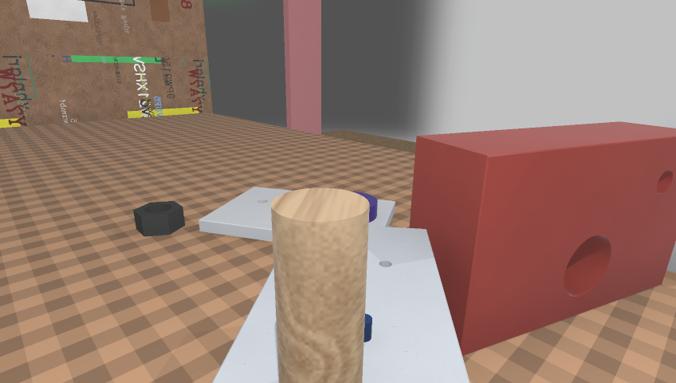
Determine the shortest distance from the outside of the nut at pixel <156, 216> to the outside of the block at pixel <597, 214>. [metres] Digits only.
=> 0.190
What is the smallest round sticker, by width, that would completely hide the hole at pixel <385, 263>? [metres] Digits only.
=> 0.005
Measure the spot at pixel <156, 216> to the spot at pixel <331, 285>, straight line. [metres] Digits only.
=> 0.263
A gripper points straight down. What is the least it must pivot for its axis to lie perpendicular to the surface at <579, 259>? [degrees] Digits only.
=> 68
